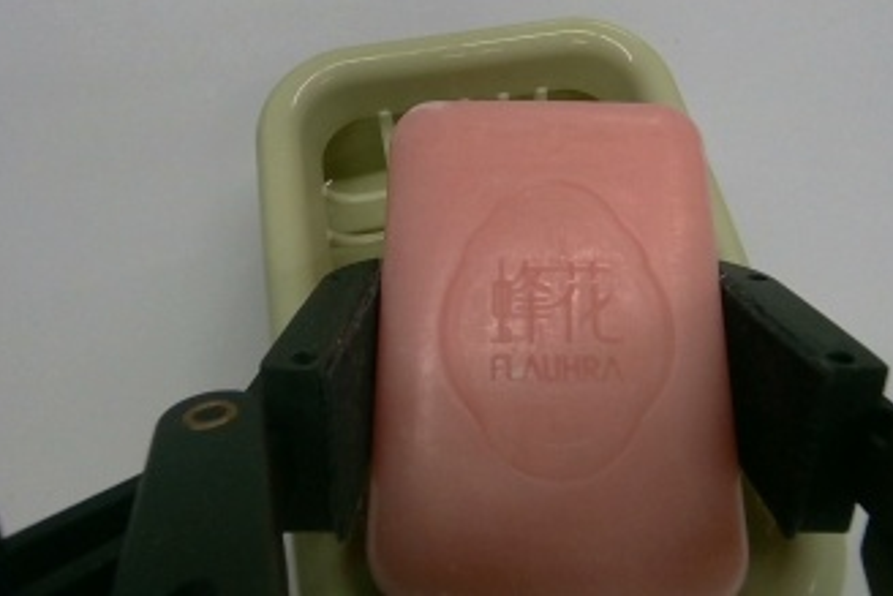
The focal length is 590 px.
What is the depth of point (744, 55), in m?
0.164
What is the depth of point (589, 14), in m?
0.166
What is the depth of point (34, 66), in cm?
15.2
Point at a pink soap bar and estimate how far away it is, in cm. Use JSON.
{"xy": [556, 474], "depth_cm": 7.6}
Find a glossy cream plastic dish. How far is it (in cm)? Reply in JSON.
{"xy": [344, 96], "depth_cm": 12.0}
